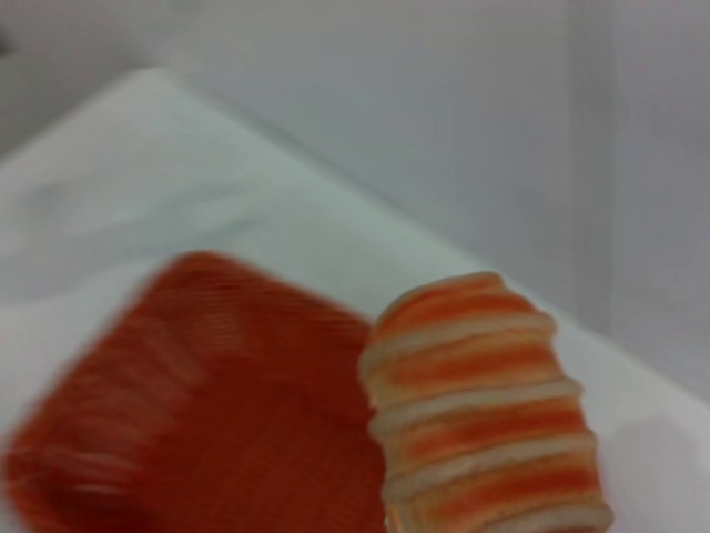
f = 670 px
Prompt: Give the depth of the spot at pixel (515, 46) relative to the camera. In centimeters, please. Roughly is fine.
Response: Roughly 37 centimeters

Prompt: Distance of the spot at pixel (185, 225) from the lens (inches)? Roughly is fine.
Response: Roughly 22 inches

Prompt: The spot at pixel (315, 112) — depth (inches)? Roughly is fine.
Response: Roughly 21 inches

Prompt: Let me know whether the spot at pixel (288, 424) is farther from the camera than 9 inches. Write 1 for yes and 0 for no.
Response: 1

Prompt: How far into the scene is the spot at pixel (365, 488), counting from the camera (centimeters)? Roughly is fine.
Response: Roughly 45 centimeters

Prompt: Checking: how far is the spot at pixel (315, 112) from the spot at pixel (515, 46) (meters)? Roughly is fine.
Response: Roughly 0.21 meters

